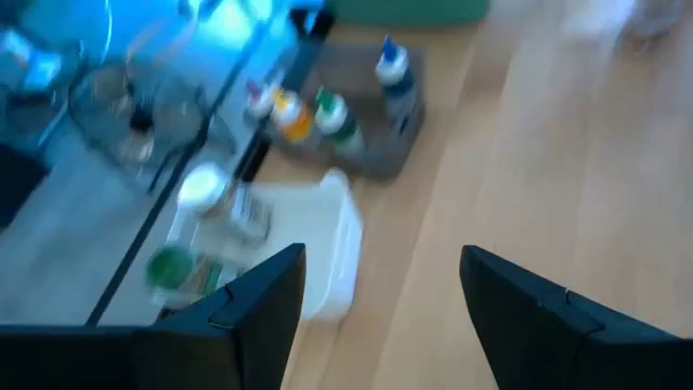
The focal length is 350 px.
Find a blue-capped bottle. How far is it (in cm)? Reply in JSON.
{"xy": [393, 72], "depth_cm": 36.2}
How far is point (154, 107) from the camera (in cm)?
157.5
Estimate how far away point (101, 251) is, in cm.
176.2
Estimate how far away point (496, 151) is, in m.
0.387
